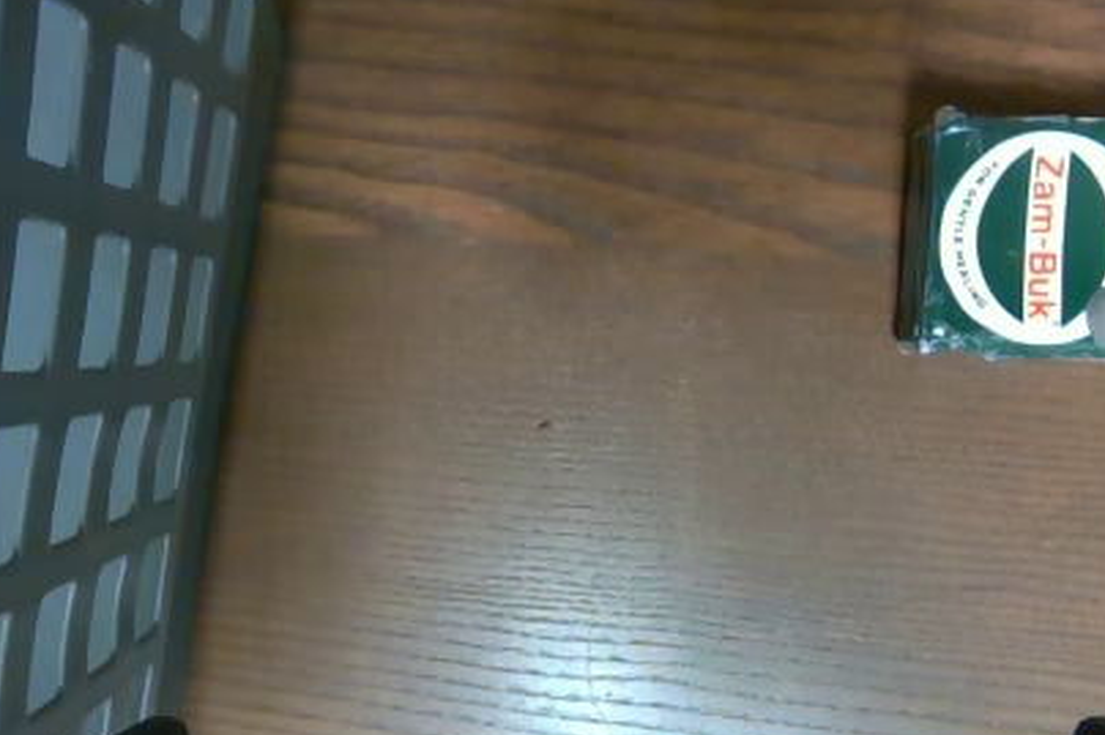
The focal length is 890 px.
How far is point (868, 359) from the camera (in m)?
0.263
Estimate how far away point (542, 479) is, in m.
0.272
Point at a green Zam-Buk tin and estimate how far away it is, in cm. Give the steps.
Pixel: (1035, 219)
Edges: (1029, 355), (1039, 118)
Span in the image = sqrt((1039 - 1029)^2 + (355 - 118)^2) = 237 px
Physical span: about 6.2 cm
Depth = focal length * physical span / span in the image = 890 * 6.2 / 237 = 23.3 cm
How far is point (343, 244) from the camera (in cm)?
26.9
